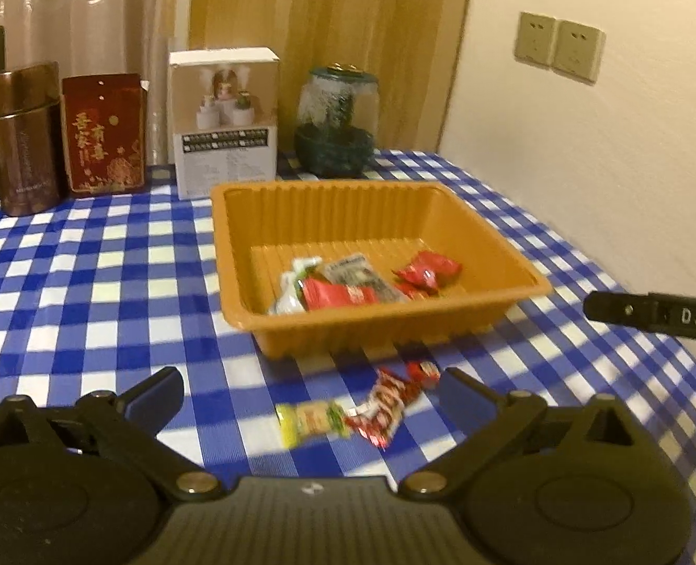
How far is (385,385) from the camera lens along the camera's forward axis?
26.4 cm

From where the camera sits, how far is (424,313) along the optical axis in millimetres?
287

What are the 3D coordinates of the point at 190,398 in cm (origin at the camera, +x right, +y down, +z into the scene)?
(-10.7, 8.0, 24.3)

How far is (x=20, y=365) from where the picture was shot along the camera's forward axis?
0.216 m

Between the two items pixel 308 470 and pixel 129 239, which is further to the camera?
pixel 129 239

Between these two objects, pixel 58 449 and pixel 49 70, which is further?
pixel 49 70

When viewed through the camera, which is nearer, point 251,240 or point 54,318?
point 54,318

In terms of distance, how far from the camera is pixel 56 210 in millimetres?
394

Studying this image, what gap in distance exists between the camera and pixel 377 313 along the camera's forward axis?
24.8 centimetres

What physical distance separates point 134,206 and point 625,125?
672mm

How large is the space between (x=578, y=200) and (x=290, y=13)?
52.2cm

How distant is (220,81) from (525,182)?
49.9 cm

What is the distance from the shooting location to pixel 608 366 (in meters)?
0.330

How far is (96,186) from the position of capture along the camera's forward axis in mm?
424

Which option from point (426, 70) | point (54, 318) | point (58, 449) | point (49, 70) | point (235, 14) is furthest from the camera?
point (426, 70)

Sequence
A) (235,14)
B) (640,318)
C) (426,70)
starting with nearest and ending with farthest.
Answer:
(640,318)
(235,14)
(426,70)

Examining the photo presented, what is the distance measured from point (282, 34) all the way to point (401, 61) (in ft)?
0.745

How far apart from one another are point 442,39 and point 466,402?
726 millimetres

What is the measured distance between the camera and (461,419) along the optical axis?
0.362 ft

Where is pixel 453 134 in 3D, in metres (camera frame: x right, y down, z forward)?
(0.217, -0.297, 0.732)

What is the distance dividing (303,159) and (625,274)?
512 millimetres

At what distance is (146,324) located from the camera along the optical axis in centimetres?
28.7

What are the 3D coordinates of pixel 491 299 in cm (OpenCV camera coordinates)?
(11.0, 1.3, 28.3)
